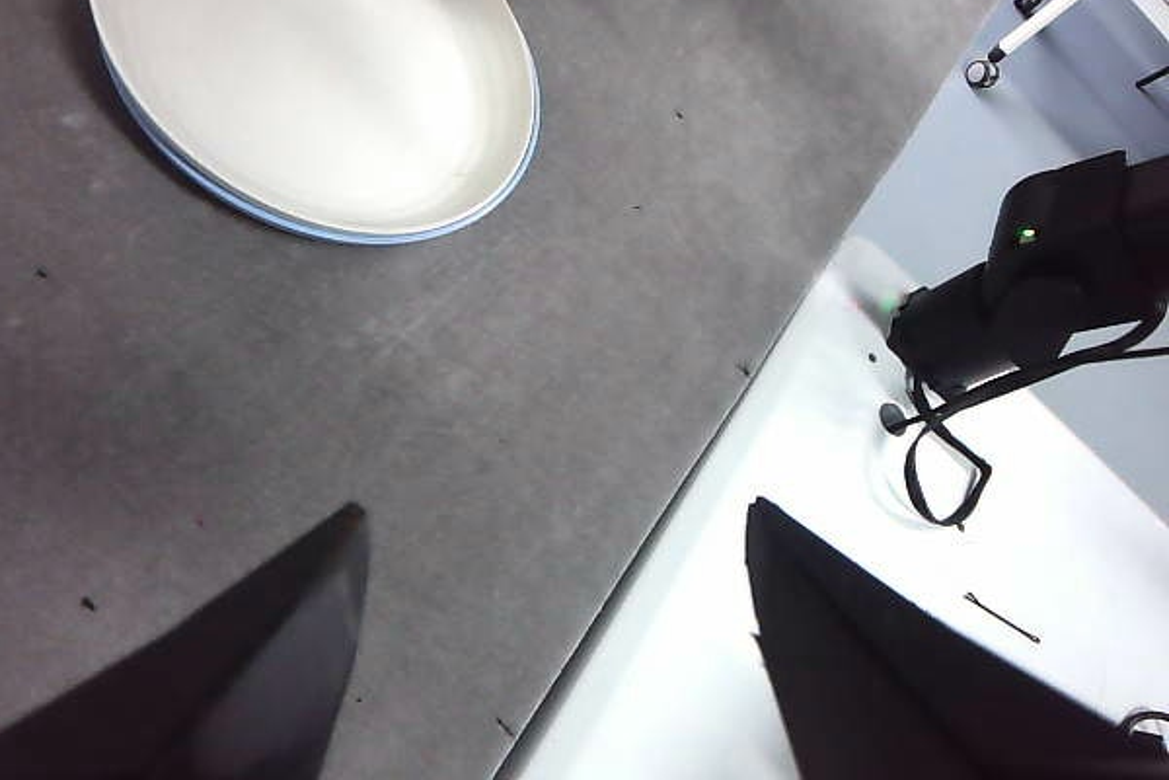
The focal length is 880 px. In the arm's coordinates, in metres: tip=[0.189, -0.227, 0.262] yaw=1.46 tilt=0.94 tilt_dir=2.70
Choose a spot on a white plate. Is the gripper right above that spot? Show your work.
White plate: pixel (308, 39)
Going straight down, the gripper lands at: (289, 703)
Offset right in the image ≈ -0.035 m, after correcting for the viewing angle (in raw pixels, the point is right of the landing spot)
Offset up in the image ≈ 0.288 m
Image right, in the arm's axes = (cos(yaw), sin(yaw)) = (cos(1.46), sin(1.46)) = (0.111, 0.994)
Image up, in the arm's axes = (-sin(yaw), cos(yaw)) = (-0.994, 0.111)
Move = offset right × image right + offset up × image up = -0.035 × (0.111, 0.994) + 0.288 × (-0.994, 0.111) = (-0.290, -0.003) m
Goal = tip + move = (0.189, -0.227) + (-0.290, -0.003) = (-0.101, -0.230) m
Distance to move = √((-0.290)² + (-0.003)²) = 0.290 m
Lined up (within 0.02 m)? 0.290 ≥ 0.02, so no
